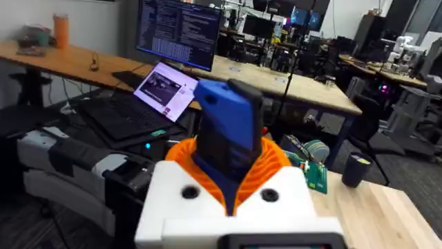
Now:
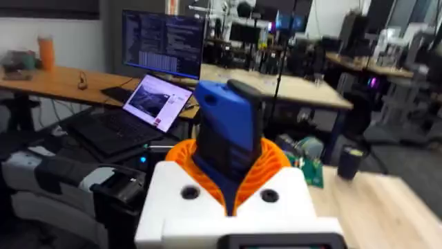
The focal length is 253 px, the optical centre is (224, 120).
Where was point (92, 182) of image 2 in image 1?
[104, 168]
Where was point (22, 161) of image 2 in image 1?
[37, 140]
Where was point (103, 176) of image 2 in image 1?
[115, 163]
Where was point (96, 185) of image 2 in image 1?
[108, 171]
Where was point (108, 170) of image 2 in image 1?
[120, 157]
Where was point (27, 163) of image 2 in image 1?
[41, 143]
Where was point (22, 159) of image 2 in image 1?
[37, 138]
